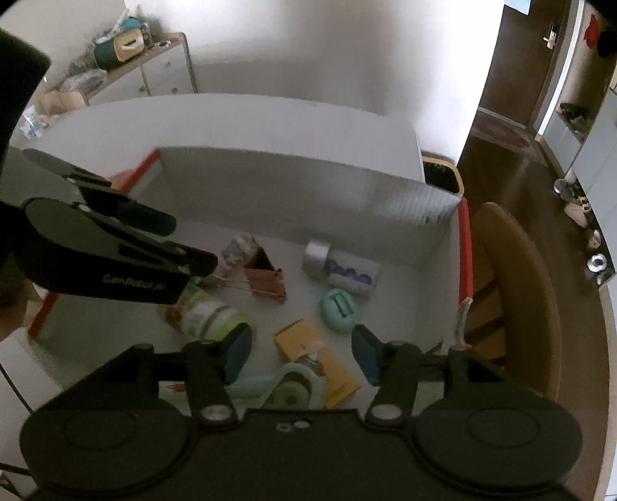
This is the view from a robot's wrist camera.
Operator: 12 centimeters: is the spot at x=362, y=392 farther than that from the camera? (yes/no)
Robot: Yes.
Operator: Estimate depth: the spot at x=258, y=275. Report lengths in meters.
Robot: 0.22 meters.
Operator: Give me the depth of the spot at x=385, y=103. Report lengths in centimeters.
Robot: 87 centimeters.
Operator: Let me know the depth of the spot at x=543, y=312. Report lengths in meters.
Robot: 0.21 meters.
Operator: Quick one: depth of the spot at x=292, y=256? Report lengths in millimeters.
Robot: 269 millimeters.
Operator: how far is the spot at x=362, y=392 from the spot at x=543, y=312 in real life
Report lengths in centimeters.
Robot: 19 centimeters.
